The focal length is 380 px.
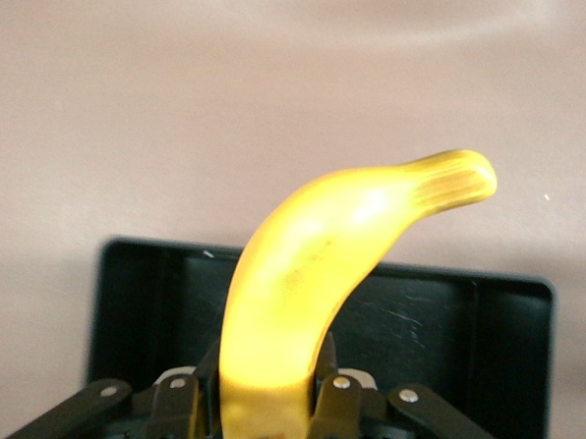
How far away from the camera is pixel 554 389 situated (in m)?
0.345

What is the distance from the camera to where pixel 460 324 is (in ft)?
1.147

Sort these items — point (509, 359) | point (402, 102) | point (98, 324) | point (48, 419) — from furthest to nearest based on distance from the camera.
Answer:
point (402, 102) → point (509, 359) → point (98, 324) → point (48, 419)

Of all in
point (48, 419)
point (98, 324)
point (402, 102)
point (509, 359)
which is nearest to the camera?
point (48, 419)

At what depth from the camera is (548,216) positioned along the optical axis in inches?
13.96

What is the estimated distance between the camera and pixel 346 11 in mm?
375

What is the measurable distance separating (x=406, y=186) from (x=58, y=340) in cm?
37.9

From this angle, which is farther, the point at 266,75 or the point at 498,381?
the point at 266,75

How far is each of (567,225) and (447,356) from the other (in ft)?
0.554

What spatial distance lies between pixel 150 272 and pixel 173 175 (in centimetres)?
9.5

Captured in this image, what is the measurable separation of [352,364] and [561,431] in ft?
0.658

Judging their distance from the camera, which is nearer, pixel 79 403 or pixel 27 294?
pixel 79 403

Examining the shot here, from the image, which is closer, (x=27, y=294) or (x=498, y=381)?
(x=498, y=381)

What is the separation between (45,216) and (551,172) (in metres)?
0.490

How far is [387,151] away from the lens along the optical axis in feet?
1.192

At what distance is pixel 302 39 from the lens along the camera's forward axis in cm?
37.5

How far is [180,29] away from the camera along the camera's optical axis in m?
0.380

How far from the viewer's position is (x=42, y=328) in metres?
0.366

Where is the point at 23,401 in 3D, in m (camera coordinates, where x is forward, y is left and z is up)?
(0.362, 0.256, -0.173)

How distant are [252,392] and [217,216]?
26.2 cm

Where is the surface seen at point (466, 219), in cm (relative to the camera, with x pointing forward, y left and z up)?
(35.6, -16.4, 0.0)

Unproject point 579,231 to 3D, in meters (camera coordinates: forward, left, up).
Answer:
(0.353, -0.271, -0.011)

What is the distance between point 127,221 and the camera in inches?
14.53
